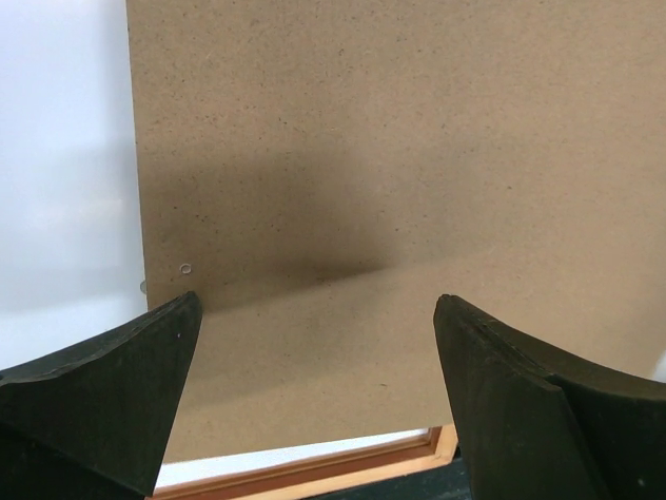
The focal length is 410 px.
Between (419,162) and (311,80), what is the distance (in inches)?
2.14

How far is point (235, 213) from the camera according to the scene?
0.158m

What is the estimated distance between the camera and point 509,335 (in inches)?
4.01

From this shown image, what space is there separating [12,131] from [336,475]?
0.765 feet

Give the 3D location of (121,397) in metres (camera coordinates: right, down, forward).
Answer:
(-0.049, 0.034, 0.094)

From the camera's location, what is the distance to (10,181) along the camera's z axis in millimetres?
145

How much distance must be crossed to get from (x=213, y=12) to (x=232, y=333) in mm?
120

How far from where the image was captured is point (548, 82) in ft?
0.555

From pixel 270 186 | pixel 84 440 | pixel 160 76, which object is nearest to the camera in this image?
pixel 84 440

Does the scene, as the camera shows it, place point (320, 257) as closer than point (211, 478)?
Yes

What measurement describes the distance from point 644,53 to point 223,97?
17.5 cm

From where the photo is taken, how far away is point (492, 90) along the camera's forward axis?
0.164 m

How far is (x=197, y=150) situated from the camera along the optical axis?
0.146 metres

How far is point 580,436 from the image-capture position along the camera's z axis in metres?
0.063

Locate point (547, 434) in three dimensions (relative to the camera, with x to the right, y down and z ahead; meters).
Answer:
(0.038, 0.033, 0.072)

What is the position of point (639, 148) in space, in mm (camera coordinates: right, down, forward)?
(147, -49, 196)

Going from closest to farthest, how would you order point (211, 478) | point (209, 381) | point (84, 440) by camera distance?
point (84, 440), point (209, 381), point (211, 478)

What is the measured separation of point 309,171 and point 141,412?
98mm

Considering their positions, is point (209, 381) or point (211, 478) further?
point (211, 478)

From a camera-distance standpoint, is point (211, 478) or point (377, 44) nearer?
point (377, 44)

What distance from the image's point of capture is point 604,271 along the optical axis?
22.7cm

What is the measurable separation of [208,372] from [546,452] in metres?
0.144

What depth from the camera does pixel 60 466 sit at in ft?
0.241
